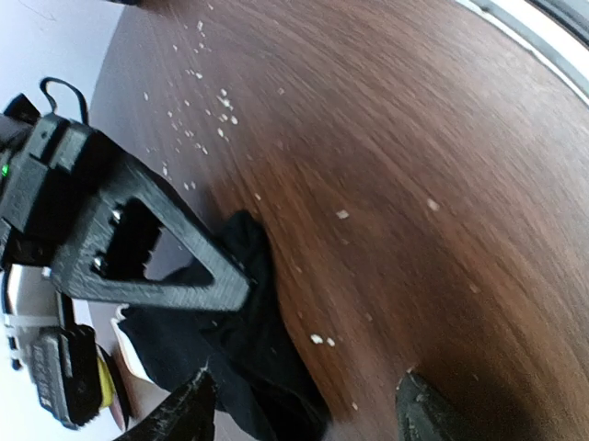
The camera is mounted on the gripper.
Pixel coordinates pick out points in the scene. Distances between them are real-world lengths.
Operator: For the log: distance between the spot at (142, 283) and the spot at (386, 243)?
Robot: 3.7 in
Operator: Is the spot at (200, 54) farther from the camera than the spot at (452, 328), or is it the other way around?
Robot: the spot at (200, 54)
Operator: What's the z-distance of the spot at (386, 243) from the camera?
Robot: 3.9 in
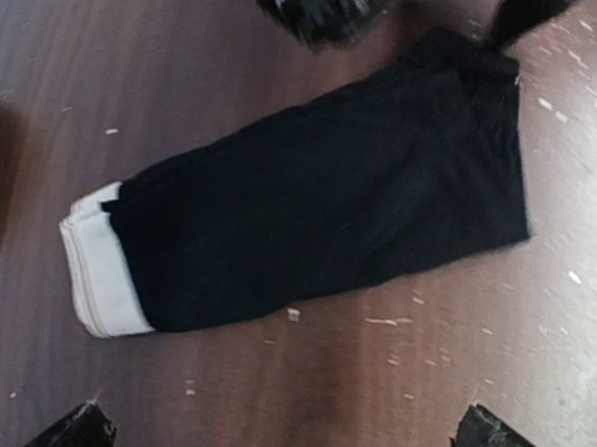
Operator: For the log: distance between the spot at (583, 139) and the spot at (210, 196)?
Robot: 7.4 in
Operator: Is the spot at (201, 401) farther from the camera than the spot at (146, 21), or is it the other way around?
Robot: the spot at (146, 21)
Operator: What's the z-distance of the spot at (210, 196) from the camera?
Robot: 8.2 in
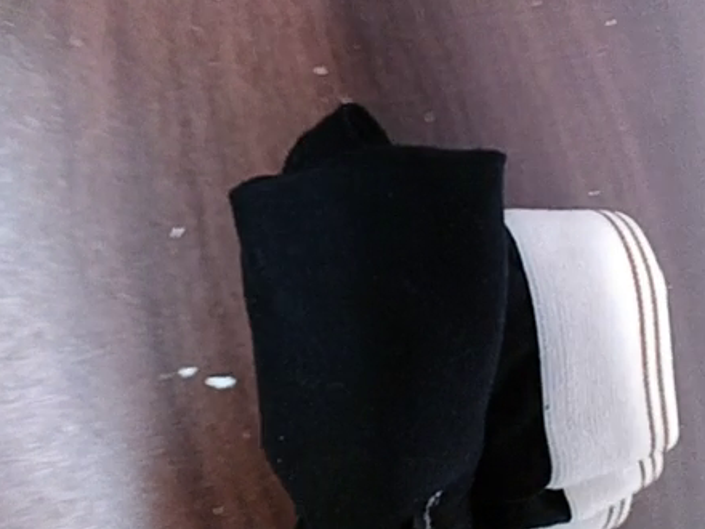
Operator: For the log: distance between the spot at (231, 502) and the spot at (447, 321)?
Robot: 2.7 in
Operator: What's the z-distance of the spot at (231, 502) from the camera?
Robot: 4.3 in
